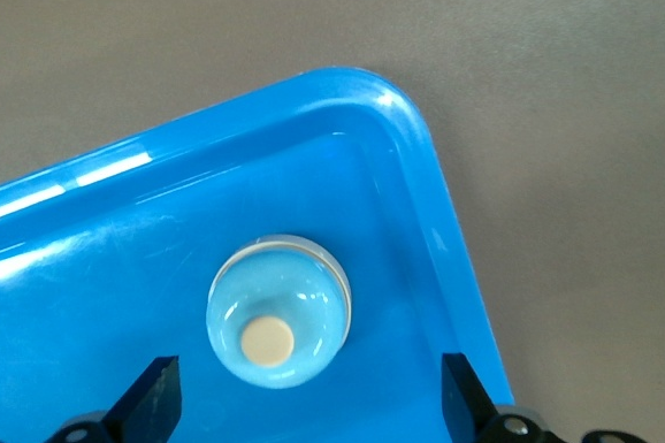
Where does the tray @ 430,188 sit laterally compared with the fingertips (centimetres)? Return JSON. Positive means right. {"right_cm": 4.5}
Where does the bell @ 276,308 sit laterally compared with the fingertips (centimetres)? Return JSON. Positive means right. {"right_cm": -1.3}
How far to go forward till I'm level with the tray @ 430,188 (centimetres)? Return JSON. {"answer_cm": 1.0}
How much further along its pointing direction must the tool tip go to reach the level of the bell @ 276,308 (centimetres)? Return JSON. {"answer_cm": 0.6}
